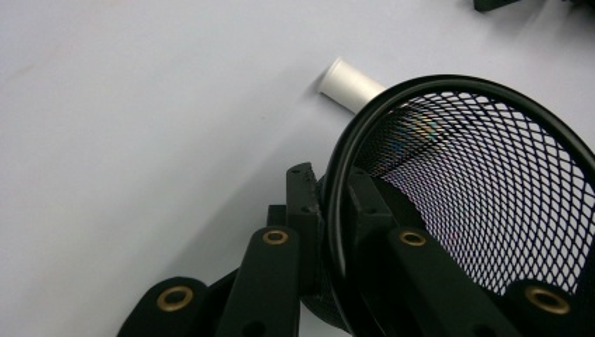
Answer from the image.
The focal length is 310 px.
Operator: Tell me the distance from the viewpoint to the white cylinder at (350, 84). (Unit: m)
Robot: 0.194
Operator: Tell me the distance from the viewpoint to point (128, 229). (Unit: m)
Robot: 0.169
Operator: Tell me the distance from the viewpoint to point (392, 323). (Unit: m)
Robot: 0.068
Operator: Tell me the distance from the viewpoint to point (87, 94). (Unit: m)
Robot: 0.192
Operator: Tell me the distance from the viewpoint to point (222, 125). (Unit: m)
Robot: 0.197
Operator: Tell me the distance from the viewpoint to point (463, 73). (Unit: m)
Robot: 0.239
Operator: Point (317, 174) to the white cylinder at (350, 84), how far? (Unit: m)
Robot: 0.061
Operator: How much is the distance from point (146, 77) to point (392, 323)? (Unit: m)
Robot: 0.203
